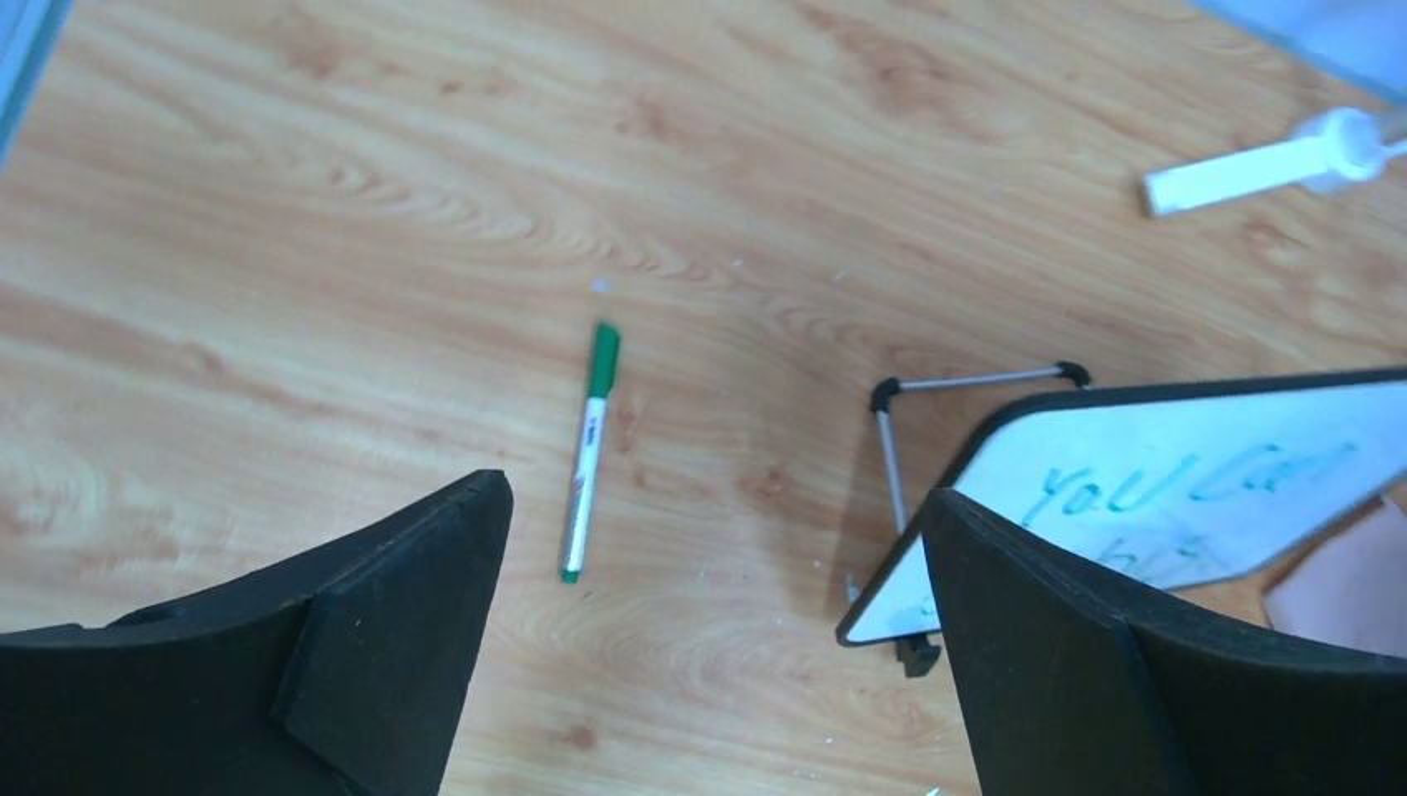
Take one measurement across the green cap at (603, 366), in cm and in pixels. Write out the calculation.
True size ≈ 3.9 cm
Endpoints: (599, 396), (609, 326)
Size in the image = √((609 − 599)² + (396 − 326)²) = 71 px
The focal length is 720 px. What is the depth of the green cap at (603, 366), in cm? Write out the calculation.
Depth = focal length × true size ÷ size in the image = 720 × 3.9 ÷ 71 = 39.5 cm
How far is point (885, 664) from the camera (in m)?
0.43
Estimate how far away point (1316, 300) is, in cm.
53.3
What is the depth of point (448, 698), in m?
0.12
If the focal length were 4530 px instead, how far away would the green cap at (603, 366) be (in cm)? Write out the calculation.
Depth = focal length × true size ÷ size in the image = 4530 × 3.9 ÷ 71 = 248.8 cm
